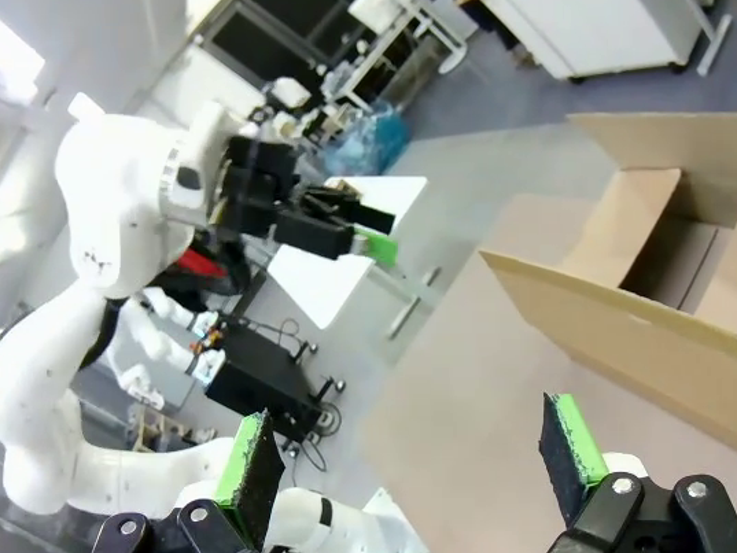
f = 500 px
From the camera's point of view, is the box near 675,283 or the spot at pixel 303,398 farther away? Return JSON.
Answer: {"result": "spot at pixel 303,398"}
Determine whether the spot at pixel 151,66 is located at a distance greater than 3m from the camera. Return JSON.
Answer: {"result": true}
what depth is the spot at pixel 58,89 at
In meters, please. Return JSON.
Answer: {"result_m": 2.72}
Work out how far the spot at pixel 710,104 is from the camera's viewpoint. In meters, please. Return JSON.
Answer: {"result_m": 1.71}
What distance separates the spot at pixel 463,34 from the camera, in meters? Return JSON.
Answer: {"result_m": 4.77}
